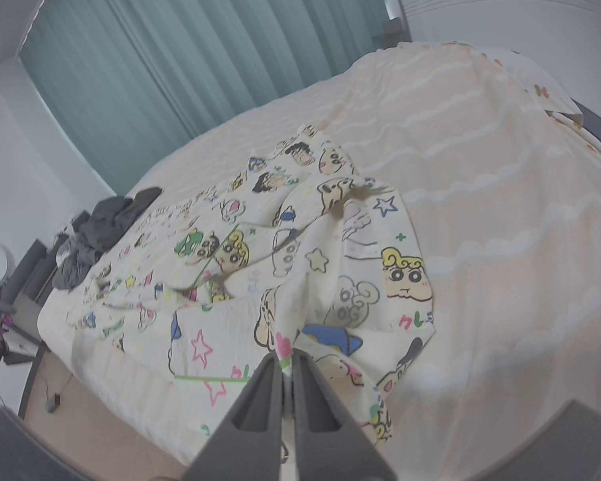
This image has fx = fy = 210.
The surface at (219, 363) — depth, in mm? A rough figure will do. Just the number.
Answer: 115
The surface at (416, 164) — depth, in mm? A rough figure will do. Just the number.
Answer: 217
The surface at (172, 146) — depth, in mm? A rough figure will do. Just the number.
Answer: 1637
